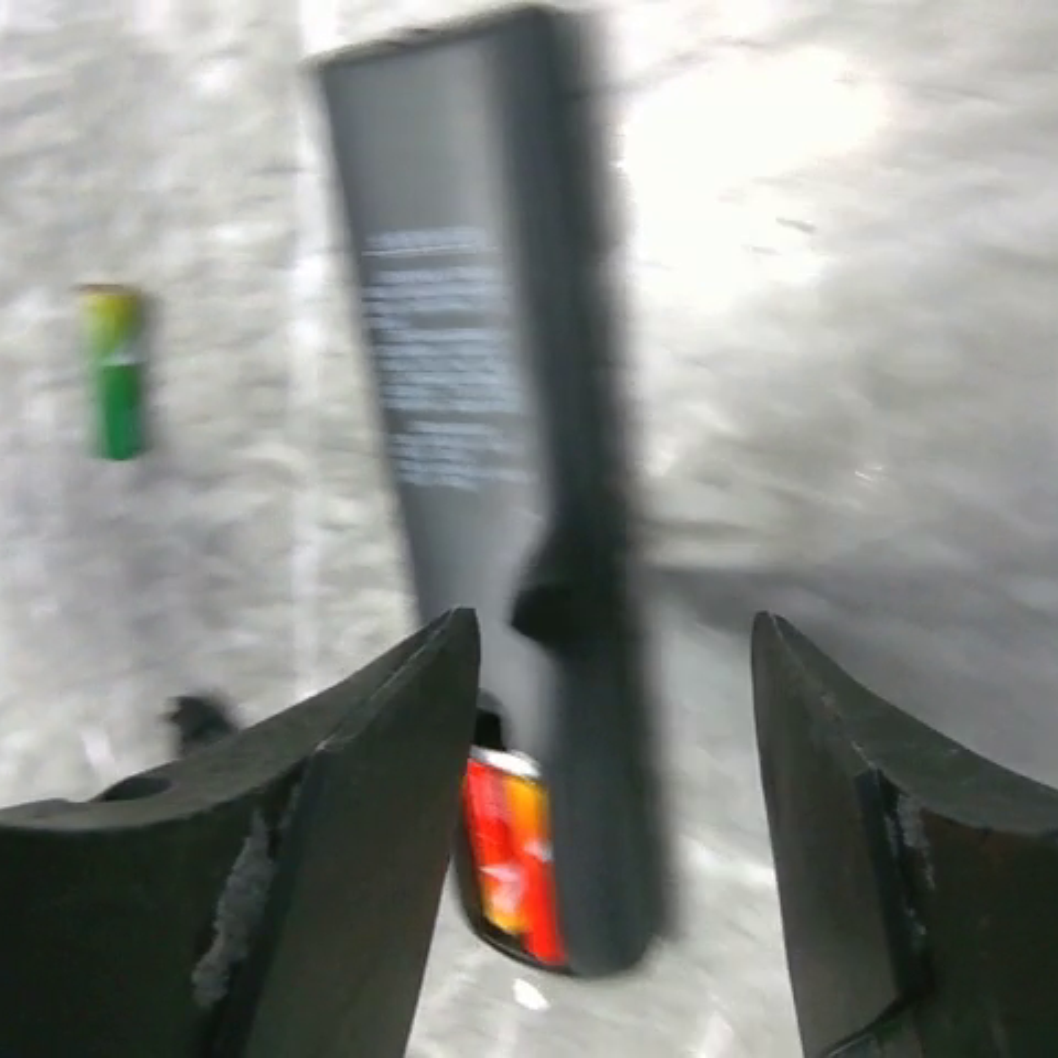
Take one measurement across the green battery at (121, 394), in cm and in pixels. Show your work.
Physical size: about 4.4 cm
Opposite edges: (111, 285), (127, 458)
Size in pixels = sqrt((127 - 111)^2 + (458 - 285)^2) = 174 px
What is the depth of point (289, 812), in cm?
7.5
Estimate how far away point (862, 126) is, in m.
0.118
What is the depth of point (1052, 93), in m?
0.107
